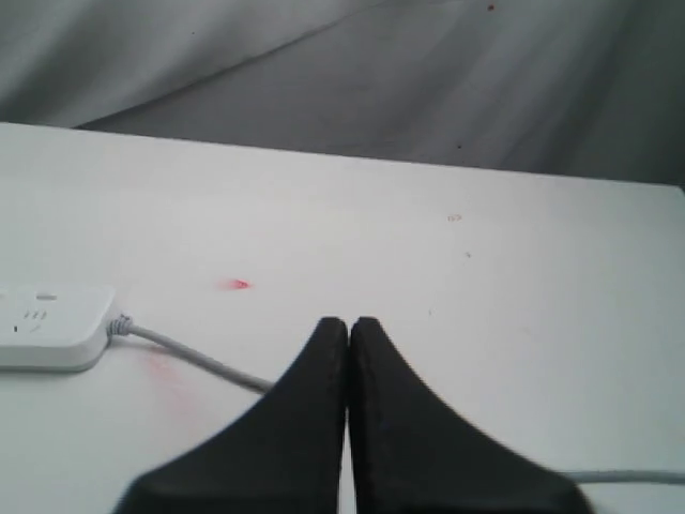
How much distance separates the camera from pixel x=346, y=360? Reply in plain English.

The distance between the lens and pixel x=346, y=360 is 0.098 metres.

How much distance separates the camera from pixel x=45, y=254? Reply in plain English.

The distance between the lens and pixel x=45, y=254 is 0.491 metres.

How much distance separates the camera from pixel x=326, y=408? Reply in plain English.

The distance between the lens and pixel x=326, y=408 is 0.077 metres.

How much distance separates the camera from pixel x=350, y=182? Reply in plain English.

The distance between the lens and pixel x=350, y=182 is 0.624 metres.

